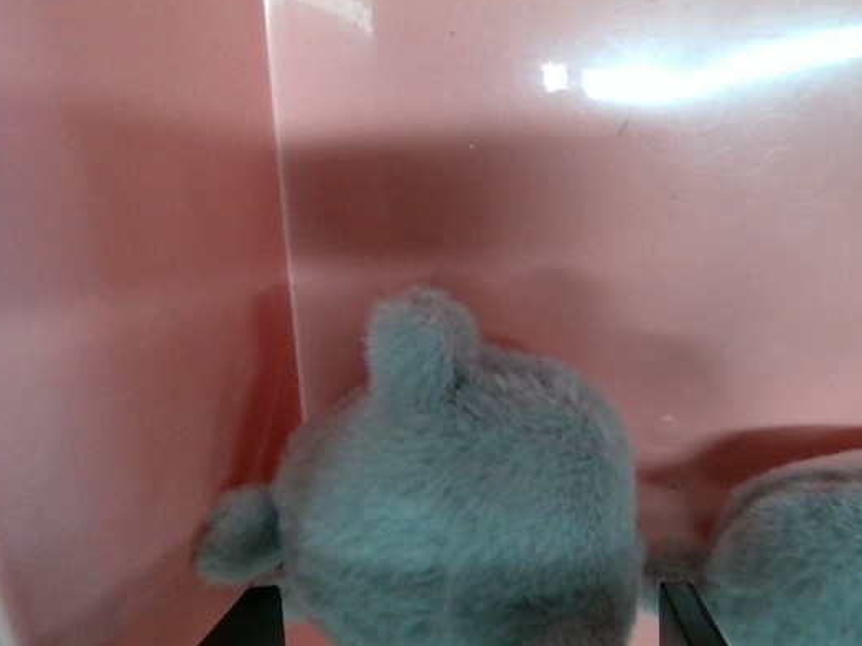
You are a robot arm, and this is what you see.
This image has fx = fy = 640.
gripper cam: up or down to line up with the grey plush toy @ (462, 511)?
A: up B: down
A
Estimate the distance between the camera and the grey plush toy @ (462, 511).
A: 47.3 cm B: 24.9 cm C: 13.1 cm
C
